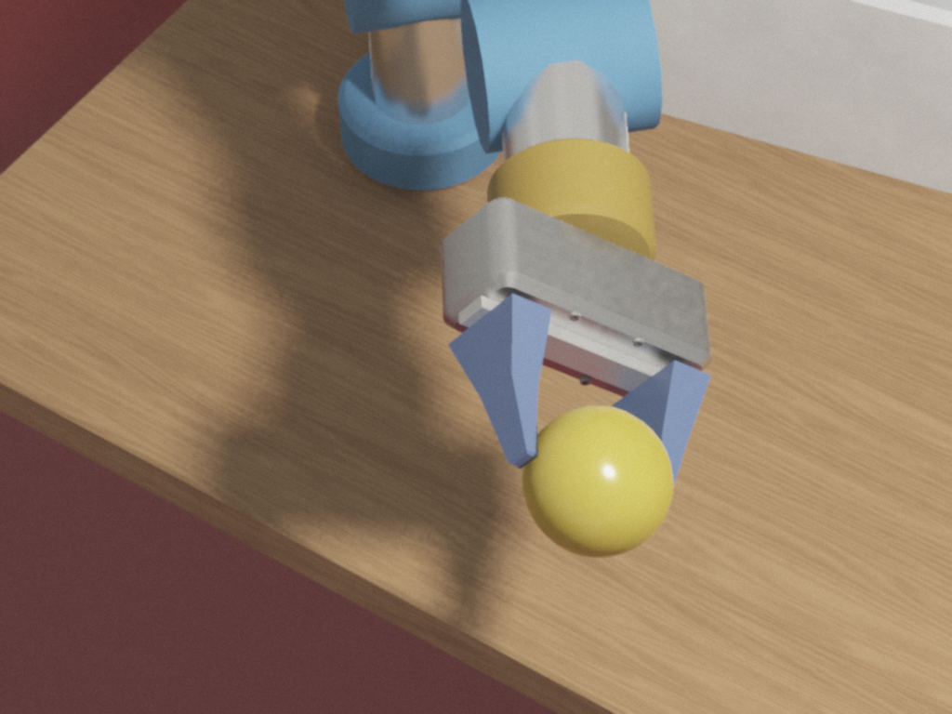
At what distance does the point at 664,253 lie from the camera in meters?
1.544

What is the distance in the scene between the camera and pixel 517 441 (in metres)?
1.134

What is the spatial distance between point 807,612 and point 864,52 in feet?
1.052

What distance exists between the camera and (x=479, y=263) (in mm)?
1162

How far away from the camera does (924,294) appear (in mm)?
1520

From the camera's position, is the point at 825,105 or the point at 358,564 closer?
the point at 358,564

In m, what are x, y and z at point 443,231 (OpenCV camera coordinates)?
(-0.018, -0.069, 1.559)

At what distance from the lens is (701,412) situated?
1470mm

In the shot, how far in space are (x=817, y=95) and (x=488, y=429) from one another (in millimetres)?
272

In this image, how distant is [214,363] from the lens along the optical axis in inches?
59.04

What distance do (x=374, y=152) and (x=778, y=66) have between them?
0.227 meters

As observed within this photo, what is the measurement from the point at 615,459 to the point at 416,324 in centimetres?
40.7

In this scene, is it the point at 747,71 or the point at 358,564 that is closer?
the point at 358,564

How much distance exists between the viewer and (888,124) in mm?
1550

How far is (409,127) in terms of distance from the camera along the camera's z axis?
5.127ft

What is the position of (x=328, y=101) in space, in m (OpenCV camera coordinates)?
(-0.085, -0.147, 1.628)

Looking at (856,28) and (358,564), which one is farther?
(856,28)

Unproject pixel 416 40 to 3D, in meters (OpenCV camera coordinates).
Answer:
(-0.032, -0.169, 1.517)

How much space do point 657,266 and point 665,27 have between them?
384 millimetres

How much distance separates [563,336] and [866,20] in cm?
40.7

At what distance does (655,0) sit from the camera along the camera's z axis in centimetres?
155.4
